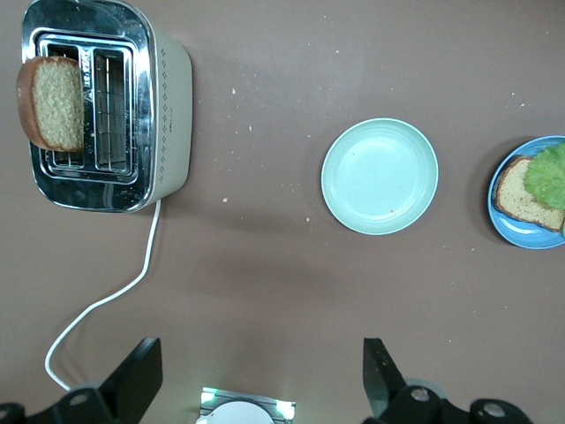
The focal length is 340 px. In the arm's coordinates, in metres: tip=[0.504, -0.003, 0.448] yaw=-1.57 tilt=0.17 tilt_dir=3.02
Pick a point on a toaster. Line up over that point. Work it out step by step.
Toaster: pixel (168, 97)
Spot straight below the gripper: (284, 186)
Offset right in the image ≈ -0.146 m
Offset up in the image ≈ 0.141 m
Image right, in the arm's axes = (cos(yaw), sin(yaw)) = (cos(-1.57), sin(-1.57)) = (0.001, -1.000)
Image up, in the arm's axes = (-sin(yaw), cos(yaw)) = (1.000, 0.001)
Move = offset right × image right + offset up × image up = -0.146 × (0.001, -1.000) + 0.141 × (1.000, 0.001) = (0.141, 0.146) m
Goal = tip + move = (0.504, -0.003) + (0.141, 0.146) = (0.645, 0.143) m
Distance to move = √(0.141² + 0.146²) = 0.203 m
Lined up already (within 0.02 m)? 0.203 ≥ 0.02, so no
